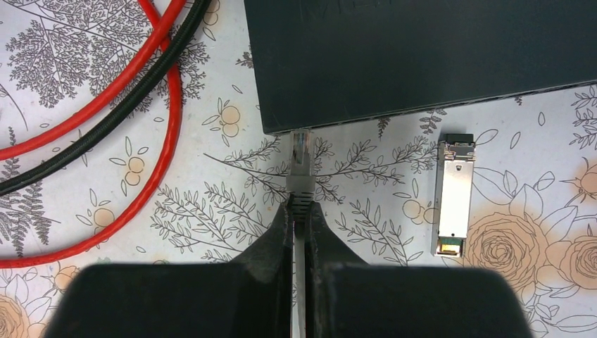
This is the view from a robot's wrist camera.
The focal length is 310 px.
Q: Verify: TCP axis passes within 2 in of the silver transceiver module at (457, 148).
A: nope
